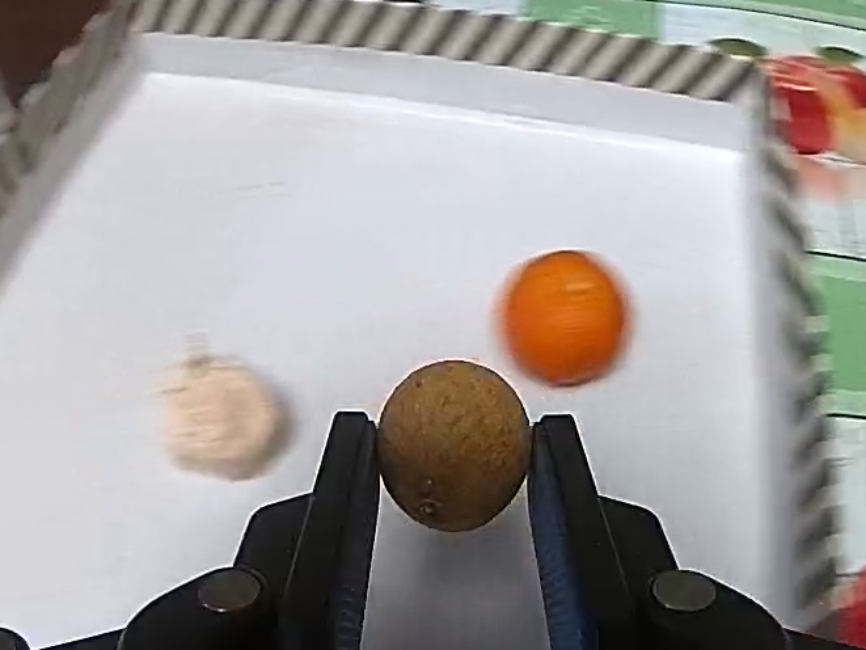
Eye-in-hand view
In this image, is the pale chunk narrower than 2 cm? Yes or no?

no

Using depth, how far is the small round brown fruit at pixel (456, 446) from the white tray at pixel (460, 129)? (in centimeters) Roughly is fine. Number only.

17

